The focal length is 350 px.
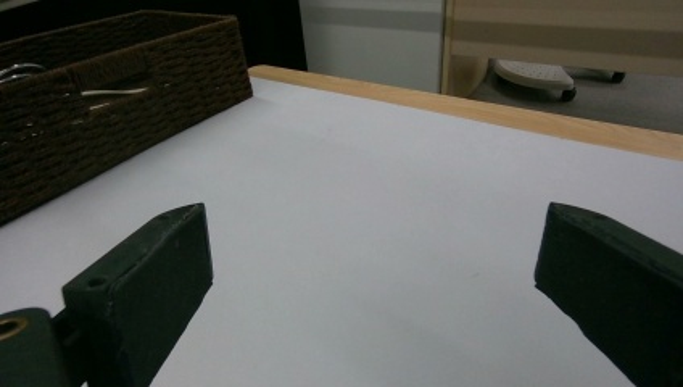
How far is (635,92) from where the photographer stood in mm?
1637

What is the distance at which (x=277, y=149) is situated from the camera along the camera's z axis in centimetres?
42.3

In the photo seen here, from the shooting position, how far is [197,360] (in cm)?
22.6

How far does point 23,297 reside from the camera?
0.928 ft

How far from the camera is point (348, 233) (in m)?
0.30

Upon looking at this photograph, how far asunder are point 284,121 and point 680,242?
0.42 meters

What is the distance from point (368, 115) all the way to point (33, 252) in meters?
0.39

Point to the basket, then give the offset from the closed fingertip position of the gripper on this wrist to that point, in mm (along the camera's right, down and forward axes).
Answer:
[103,104], offset (-304, -121, 320)

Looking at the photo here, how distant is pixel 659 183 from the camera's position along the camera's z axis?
0.995ft

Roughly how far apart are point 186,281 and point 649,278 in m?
0.09

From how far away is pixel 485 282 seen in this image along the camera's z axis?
24.6 cm

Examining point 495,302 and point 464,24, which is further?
point 464,24

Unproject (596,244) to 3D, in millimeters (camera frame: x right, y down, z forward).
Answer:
(53, 10, 72)

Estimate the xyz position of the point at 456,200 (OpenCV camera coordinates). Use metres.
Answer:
(0.105, 0.006, 0.316)

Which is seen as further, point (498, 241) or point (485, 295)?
point (498, 241)

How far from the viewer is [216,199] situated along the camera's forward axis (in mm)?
359

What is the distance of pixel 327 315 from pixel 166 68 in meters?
0.38
